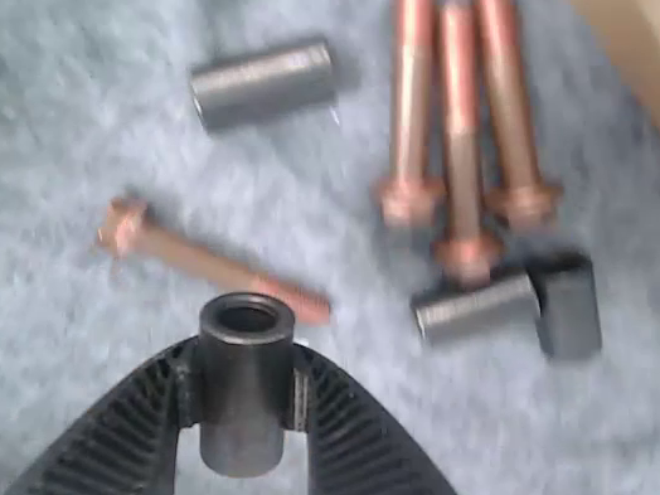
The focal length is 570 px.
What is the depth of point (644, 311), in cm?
18.9
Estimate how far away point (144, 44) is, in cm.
16.0
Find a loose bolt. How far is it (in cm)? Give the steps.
Location: (205, 262)
Edge pixels: (105, 220), (326, 296)
Apparent size = sqrt((326 - 105)^2 + (296 - 220)^2) = 234 px
Actual size: about 7.6 cm
Depth = focal length * actual size / apparent size = 570 * 7.6 / 234 = 18.5 cm
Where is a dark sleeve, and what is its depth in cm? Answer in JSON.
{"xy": [243, 407], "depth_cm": 11.4}
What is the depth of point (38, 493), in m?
0.08
